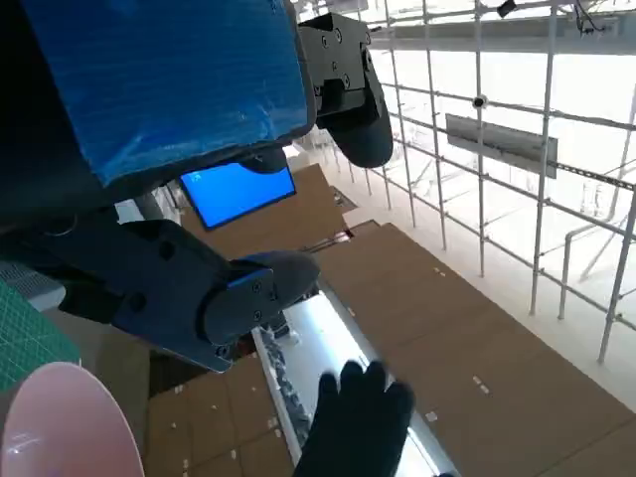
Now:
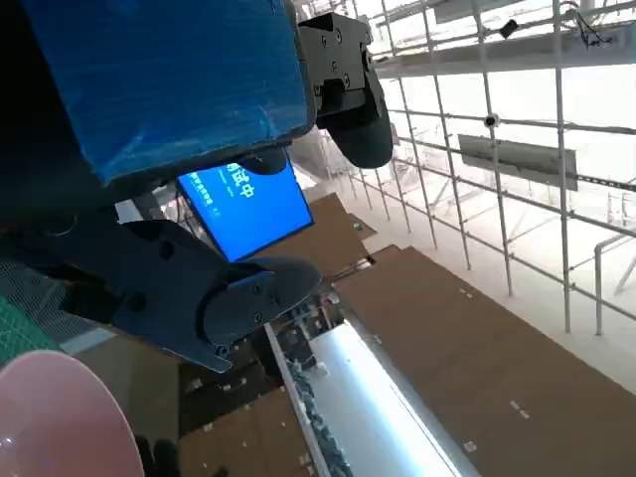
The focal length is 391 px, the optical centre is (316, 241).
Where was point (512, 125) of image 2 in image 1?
[499, 108]
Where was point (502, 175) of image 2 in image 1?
[485, 158]
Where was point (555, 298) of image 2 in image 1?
[523, 282]
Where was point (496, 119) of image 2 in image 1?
[484, 101]
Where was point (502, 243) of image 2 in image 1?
[478, 226]
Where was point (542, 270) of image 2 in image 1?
[514, 254]
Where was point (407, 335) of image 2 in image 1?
[380, 309]
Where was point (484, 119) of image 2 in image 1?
[472, 100]
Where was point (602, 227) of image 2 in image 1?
[575, 215]
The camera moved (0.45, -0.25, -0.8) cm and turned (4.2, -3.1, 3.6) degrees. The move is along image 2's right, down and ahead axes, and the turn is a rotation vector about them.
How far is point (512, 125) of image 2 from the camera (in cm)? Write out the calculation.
Same point in image 1: (499, 108)
Lens distortion: small
Corrected for the turn = (499, 108) rotated by (-4.2, 3.1, -3.6) degrees = (513, 124)
Shift in x = 513 - 512 = 1 px, too small to triangulate
Depth by eye ≈ 307.5 cm
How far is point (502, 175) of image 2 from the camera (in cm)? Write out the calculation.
Same point in image 1: (485, 158)
Lens distortion: small
Corrected for the turn = (485, 158) rotated by (-4.2, 3.1, -3.6) degrees = (503, 175)
Shift in x = 503 - 502 = 1 px, too small to triangulate
Depth by eye ≈ 337.0 cm
